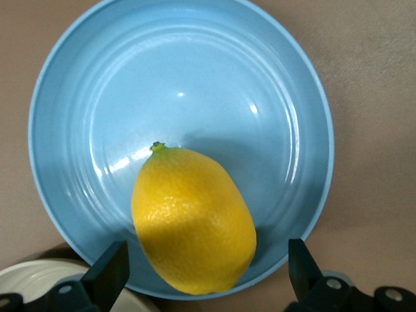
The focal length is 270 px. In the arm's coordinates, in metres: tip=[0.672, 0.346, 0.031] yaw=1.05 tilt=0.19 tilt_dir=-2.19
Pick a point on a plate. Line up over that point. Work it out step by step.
Plate: pixel (105, 72)
Where the gripper would land: (208, 243)
Error right in the picture ≈ -0.078 m
Error up in the picture ≈ 0.108 m
Picture right, in the arm's axes = (cos(yaw), sin(yaw)) = (cos(1.05), sin(1.05)) = (0.498, 0.867)
Picture up, in the arm's axes = (-sin(yaw), cos(yaw)) = (-0.867, 0.498)
Move = error right · picture right + error up · picture up = -0.078 · (0.498, 0.867) + 0.108 · (-0.867, 0.498) = (-0.132, -0.014) m
Goal = tip + move = (0.672, 0.346) + (-0.132, -0.014) = (0.540, 0.332) m
Distance to move = √((-0.132)² + (-0.014)²) = 0.133 m
Lined up to begin with (within 0.02 m)? 0.133 ≥ 0.02, so no
